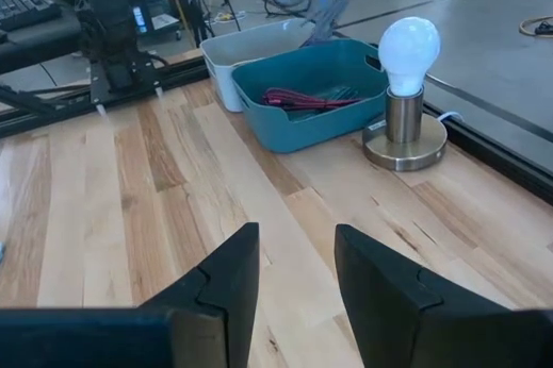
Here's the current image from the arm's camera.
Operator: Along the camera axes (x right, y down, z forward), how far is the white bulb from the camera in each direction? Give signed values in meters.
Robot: 0.139, -0.131, 0.332
